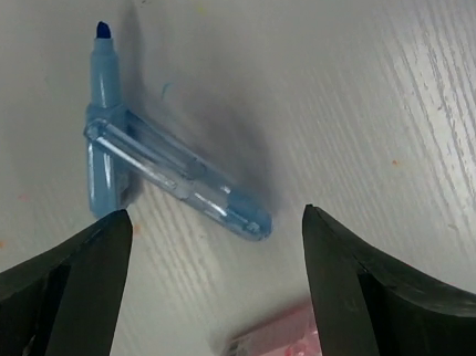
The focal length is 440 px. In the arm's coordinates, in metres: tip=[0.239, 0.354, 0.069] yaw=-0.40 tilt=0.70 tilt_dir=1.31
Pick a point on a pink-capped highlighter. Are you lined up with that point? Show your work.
Pink-capped highlighter: pixel (285, 343)
Going straight down, the gripper lands at: (227, 196)
Gap right in the image ≈ 0.023 m
Gap up in the image ≈ -0.061 m
Image right, in the arm's axes = (cos(yaw), sin(yaw)) = (cos(-0.40), sin(-0.40)) = (0.921, -0.389)
Image up, in the arm's axes = (-sin(yaw), cos(yaw)) = (0.389, 0.921)
Move = gap right × image right + gap up × image up = 0.023 × (0.921, -0.389) + (-0.061) × (0.389, 0.921) = (-0.003, -0.065) m
Target = tip + move = (0.239, 0.354) + (-0.003, -0.065) = (0.236, 0.289) m
Length of the move = √((-0.003)² + (-0.065)²) = 0.065 m
Lined up (within 0.02 m)? 0.065 ≥ 0.02, so no
